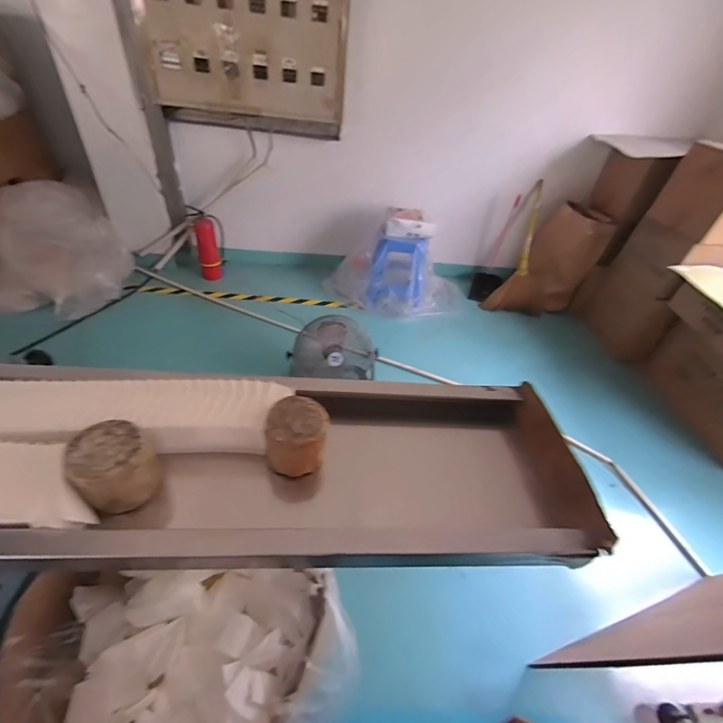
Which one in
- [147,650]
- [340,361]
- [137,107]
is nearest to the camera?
[147,650]

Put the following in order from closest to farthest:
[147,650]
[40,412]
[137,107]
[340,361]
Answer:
[40,412]
[147,650]
[340,361]
[137,107]

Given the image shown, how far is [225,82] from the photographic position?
2.049 meters

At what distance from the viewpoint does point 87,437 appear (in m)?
0.507

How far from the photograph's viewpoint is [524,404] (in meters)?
0.729

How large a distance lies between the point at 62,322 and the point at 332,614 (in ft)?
7.382

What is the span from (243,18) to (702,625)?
119.53 inches

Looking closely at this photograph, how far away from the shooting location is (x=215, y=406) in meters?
0.602

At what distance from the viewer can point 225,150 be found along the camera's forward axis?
7.839 feet

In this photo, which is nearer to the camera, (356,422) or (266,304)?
(356,422)

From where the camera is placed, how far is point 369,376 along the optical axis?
205.5cm

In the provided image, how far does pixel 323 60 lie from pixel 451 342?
1.802 meters

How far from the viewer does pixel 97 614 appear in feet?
2.657

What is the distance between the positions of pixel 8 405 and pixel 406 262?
2.179 metres

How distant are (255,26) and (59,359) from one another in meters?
1.928

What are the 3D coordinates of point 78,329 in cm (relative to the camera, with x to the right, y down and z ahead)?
(-151.4, -17.2, 205.6)

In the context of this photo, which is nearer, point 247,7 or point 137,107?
point 247,7

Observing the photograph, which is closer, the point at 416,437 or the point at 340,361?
the point at 416,437

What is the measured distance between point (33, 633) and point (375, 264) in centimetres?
223.5

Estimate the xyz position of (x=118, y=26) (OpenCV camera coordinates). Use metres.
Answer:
(-1.187, -1.639, 1.882)

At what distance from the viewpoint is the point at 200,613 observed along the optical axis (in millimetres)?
824

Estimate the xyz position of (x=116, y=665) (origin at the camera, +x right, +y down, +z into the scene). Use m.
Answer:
(-0.475, 0.590, 0.748)

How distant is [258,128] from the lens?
7.520ft
